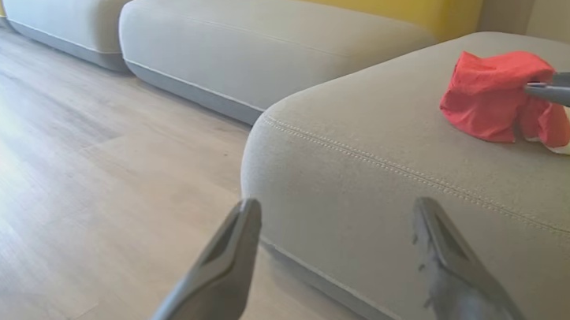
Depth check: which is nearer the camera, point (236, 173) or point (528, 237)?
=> point (528, 237)
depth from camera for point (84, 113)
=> approx. 58 in
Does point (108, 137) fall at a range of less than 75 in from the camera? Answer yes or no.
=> yes
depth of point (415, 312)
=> approx. 20 in
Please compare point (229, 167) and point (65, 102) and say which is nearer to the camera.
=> point (229, 167)
